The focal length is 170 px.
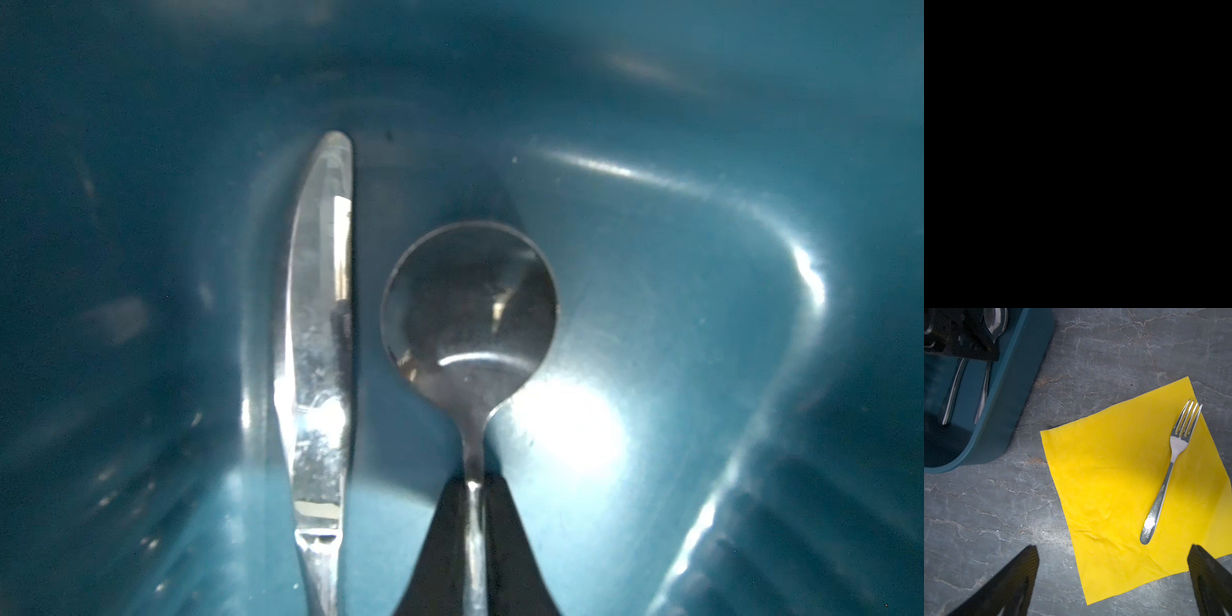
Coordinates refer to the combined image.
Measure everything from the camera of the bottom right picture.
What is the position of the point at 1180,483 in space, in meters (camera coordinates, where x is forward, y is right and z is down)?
(0.185, 0.121, 0.024)

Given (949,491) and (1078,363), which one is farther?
(949,491)

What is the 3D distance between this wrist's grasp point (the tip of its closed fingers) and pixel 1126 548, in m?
0.126

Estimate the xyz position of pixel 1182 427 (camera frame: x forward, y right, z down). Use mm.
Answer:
(186, 125, -39)

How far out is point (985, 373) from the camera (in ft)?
0.878

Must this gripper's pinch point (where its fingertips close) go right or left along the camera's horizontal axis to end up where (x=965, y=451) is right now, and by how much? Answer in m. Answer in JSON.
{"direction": "left", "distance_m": 0.122}

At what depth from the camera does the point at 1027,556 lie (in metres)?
0.103

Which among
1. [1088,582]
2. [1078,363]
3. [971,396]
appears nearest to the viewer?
[1088,582]

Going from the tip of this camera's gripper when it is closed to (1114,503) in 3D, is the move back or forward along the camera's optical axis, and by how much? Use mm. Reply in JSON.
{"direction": "forward", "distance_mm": 114}

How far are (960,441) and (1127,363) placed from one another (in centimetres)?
24.4

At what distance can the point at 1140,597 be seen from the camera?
0.651 feet

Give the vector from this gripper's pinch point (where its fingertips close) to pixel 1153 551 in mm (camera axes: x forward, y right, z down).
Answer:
(99, 71, 51)

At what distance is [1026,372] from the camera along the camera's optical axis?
0.216 m

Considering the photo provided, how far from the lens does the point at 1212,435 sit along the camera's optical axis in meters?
0.178

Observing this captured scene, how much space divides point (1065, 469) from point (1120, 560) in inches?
4.81

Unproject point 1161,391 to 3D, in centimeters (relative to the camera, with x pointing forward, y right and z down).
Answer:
(19.6, 10.3, -8.2)

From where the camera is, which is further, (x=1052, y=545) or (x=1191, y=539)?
(x=1052, y=545)

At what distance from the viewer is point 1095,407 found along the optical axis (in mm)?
222

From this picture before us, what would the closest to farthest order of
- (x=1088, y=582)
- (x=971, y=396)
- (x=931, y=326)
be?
(x=931, y=326)
(x=1088, y=582)
(x=971, y=396)

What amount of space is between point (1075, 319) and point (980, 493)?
0.835ft

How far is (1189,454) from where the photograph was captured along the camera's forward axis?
18.3 cm

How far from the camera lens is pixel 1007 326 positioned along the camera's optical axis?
26.2 cm

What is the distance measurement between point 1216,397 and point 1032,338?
0.222 meters

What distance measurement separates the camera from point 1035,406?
0.247 metres

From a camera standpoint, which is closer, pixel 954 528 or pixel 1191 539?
pixel 1191 539

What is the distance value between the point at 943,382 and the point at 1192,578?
0.355 meters

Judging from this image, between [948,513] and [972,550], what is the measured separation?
0.059 metres
